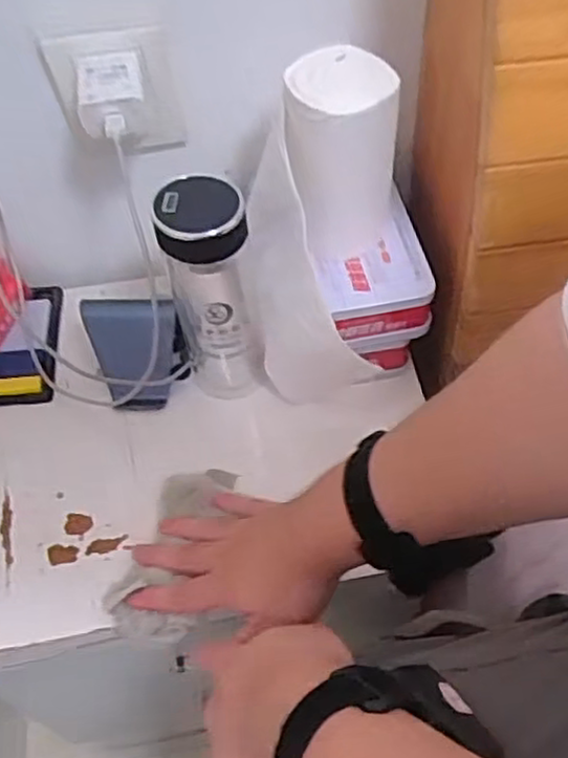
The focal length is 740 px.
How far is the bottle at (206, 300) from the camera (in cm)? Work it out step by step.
Opposite edges: (195, 175), (216, 396)
Actual span ~ 17.6 cm
Span in pixels = sqrt((216 - 195)**2 + (396 - 175)**2) = 222 px
Distance from the camera = focal length * actual span / span in pixels = 740 * 17.6 / 222 = 58.7 cm
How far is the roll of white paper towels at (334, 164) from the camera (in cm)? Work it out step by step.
Opposite edges: (341, 45), (341, 259)
Actual span ~ 16.1 cm
Span in pixels = 259 - 45 = 214 px
Distance from the camera = focal length * actual span / span in pixels = 740 * 16.1 / 214 = 55.7 cm
